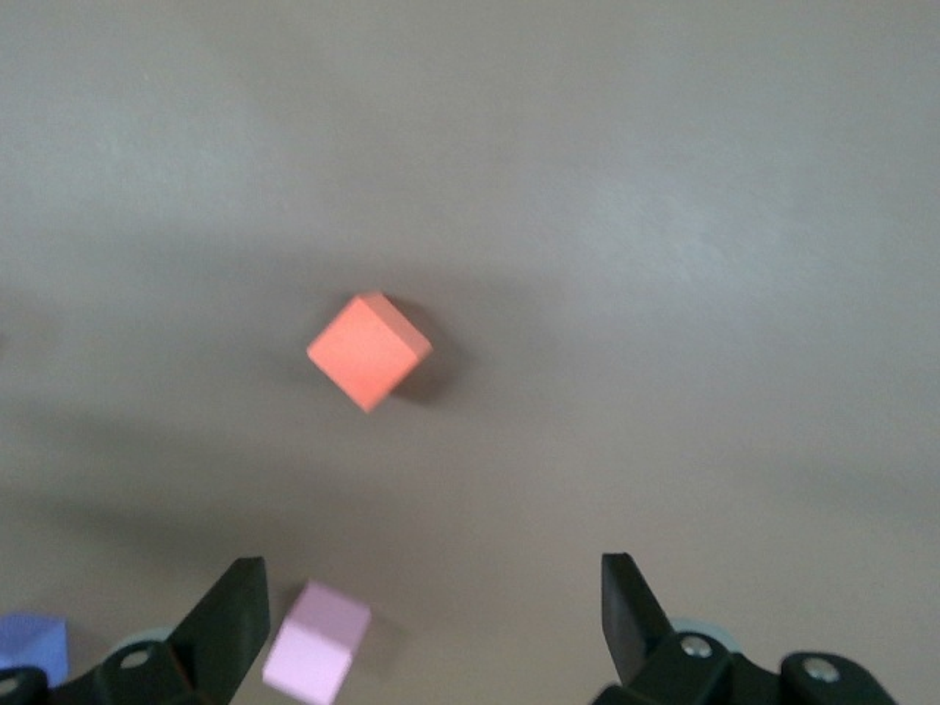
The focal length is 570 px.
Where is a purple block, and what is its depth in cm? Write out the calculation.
Location: (320, 632)
Edge pixels: (281, 629), (352, 661)
Apparent size = sqrt((352 - 281)**2 + (661 - 629)**2) = 78 px
Actual size ~ 6.4 cm
Distance = focal length * actual size / apparent size = 570 * 6.4 / 78 = 46.8 cm
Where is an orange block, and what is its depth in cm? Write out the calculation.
Location: (370, 345)
Edge pixels: (337, 317), (400, 380)
Apparent size = sqrt((400 - 337)**2 + (380 - 317)**2) = 89 px
Actual size ~ 6.4 cm
Distance = focal length * actual size / apparent size = 570 * 6.4 / 89 = 41.0 cm
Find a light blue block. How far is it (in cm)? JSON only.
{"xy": [34, 639], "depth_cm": 54.1}
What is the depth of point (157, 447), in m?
0.509
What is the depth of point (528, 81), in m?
0.417
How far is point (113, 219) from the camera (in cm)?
47.4
